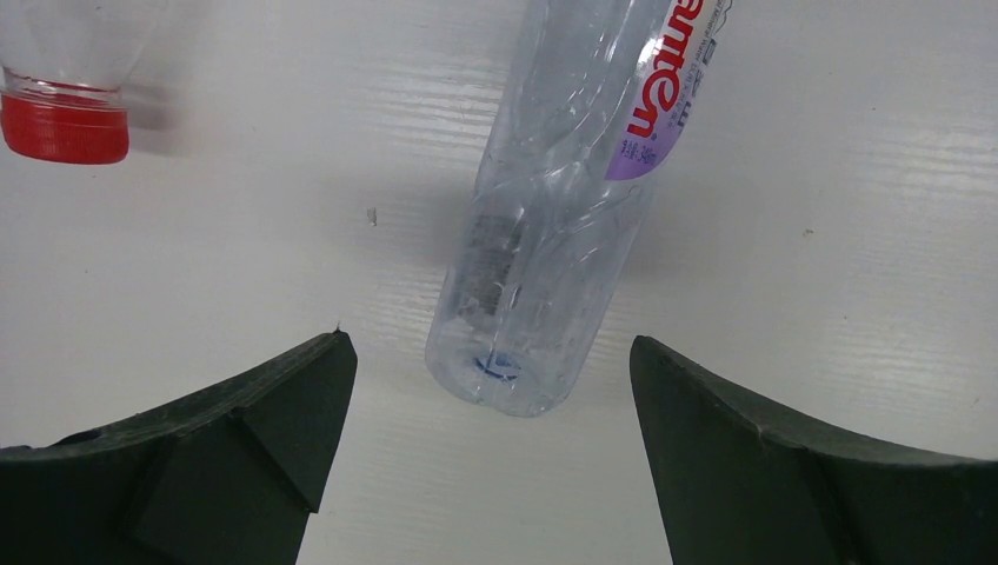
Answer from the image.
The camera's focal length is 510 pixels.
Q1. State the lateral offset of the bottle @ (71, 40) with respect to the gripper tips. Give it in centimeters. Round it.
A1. 14 centimeters left

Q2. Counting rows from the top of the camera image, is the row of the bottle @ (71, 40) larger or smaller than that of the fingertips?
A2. smaller

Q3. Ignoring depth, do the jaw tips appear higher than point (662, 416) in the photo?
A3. yes

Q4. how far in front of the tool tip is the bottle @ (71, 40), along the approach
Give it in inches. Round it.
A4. 3 inches

